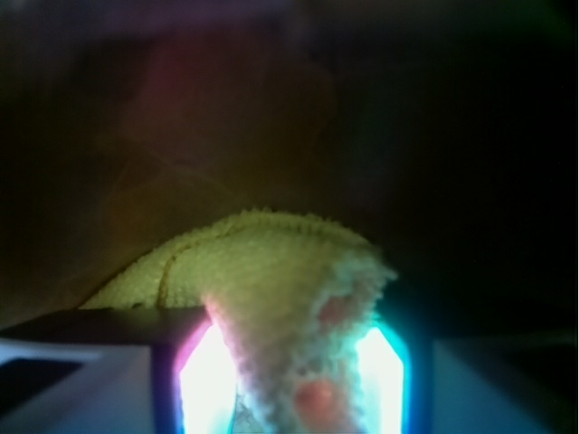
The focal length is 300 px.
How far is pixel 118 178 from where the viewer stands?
92 millimetres

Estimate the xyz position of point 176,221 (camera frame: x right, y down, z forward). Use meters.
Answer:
(-0.030, 0.000, 0.092)

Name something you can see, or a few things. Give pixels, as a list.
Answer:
- yellow cloth [271,271]

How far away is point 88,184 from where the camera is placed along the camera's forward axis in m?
0.09

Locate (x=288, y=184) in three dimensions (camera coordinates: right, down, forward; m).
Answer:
(0.004, -0.011, 0.087)

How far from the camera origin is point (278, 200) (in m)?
0.09

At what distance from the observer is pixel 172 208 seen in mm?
92

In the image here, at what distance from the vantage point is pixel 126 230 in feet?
0.31

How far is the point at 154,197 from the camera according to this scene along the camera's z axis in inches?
3.61

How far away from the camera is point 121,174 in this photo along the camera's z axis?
91 mm

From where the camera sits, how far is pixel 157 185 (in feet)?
0.30
